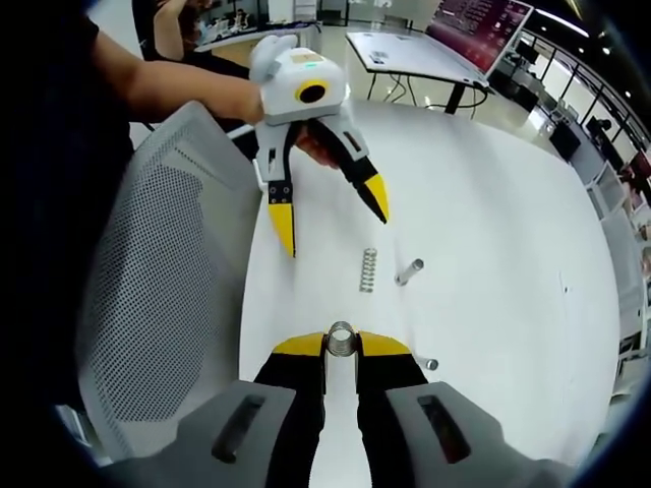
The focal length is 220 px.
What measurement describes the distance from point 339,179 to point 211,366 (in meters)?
0.316

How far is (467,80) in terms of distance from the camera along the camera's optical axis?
10.45 inches

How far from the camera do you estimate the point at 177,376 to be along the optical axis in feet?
0.482

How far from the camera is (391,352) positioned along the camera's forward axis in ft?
0.271

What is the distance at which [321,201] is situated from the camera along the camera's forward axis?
303mm

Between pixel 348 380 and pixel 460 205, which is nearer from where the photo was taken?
pixel 348 380

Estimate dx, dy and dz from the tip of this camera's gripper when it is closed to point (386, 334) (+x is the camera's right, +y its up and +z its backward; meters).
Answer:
(0.055, -0.046, -0.098)

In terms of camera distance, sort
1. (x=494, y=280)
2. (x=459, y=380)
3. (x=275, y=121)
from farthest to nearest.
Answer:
(x=494, y=280), (x=459, y=380), (x=275, y=121)

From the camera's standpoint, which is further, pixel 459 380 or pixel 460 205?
pixel 460 205

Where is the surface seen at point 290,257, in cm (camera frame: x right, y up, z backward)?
(-5.4, -2.1, -26.4)

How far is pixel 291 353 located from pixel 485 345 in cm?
27.0

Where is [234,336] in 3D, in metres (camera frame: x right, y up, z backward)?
(-0.132, -0.127, -0.244)

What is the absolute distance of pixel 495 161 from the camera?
1.230ft

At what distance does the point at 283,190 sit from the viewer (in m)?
0.183

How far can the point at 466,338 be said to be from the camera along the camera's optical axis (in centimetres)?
21.7

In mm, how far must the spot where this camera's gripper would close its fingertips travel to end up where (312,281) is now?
130

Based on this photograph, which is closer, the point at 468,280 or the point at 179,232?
the point at 179,232

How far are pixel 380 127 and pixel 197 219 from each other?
0.373 m

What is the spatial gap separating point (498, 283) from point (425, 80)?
2.790 meters

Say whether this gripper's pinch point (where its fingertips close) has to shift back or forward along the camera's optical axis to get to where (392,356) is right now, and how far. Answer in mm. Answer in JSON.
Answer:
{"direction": "back", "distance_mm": 47}

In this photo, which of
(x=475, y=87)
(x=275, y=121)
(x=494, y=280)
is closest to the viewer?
(x=275, y=121)

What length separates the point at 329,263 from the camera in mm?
262

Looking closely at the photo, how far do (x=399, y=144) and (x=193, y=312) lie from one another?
1.389 ft

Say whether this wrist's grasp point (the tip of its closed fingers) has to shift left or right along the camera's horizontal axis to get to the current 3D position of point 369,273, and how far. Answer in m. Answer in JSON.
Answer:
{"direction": "right", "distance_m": 0.039}

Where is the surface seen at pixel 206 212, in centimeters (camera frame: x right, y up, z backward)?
(-15.7, 3.4, -23.2)

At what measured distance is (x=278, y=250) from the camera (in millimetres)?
269

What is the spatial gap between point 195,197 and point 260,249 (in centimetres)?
10.8
